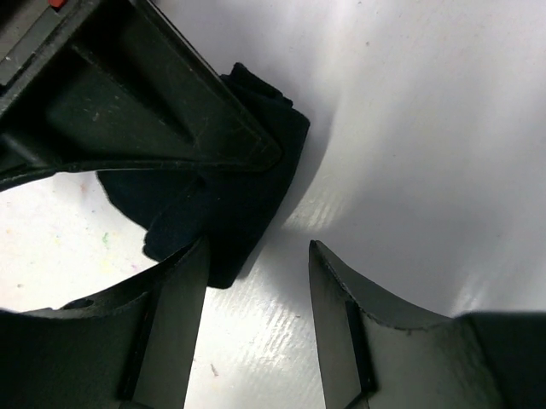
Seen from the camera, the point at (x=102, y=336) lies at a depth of 5.8 centimetres.
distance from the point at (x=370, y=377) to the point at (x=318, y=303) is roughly 5.7 centimetres
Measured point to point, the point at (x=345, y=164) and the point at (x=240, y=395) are 13.3 centimetres apart.
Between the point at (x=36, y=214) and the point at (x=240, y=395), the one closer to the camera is the point at (x=240, y=395).
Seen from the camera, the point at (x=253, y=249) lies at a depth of 16.1 centimetres.
